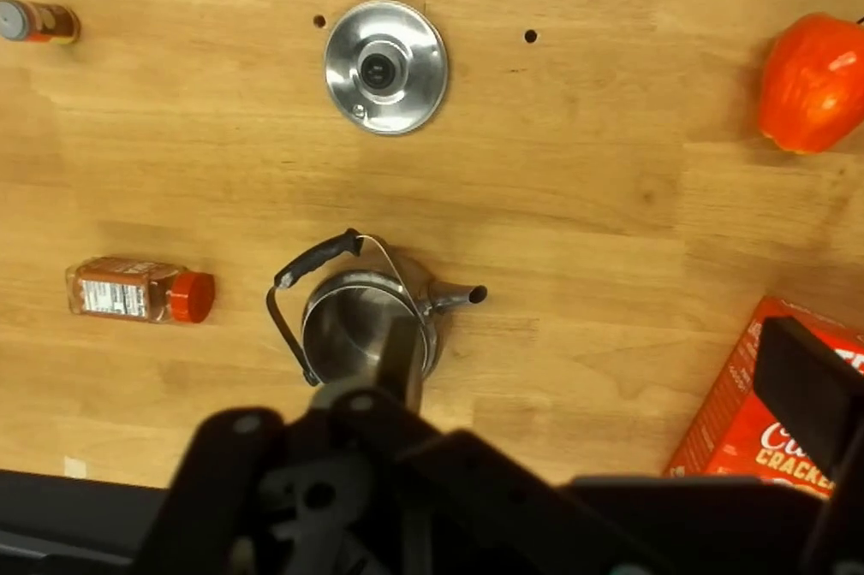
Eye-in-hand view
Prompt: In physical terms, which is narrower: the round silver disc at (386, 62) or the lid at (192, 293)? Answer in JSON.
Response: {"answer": "lid"}

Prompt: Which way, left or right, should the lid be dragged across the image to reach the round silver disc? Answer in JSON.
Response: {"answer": "right"}

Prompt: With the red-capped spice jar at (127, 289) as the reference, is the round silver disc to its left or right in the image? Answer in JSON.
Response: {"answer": "right"}

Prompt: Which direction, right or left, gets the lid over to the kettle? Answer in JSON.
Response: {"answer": "right"}

